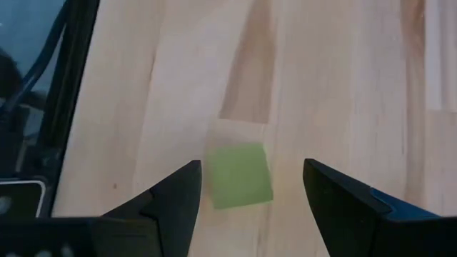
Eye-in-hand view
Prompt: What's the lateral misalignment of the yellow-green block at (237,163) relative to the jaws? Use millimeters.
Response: Left 8 millimeters.

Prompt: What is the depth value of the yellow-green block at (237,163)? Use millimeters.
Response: Approximately 138 millimeters.

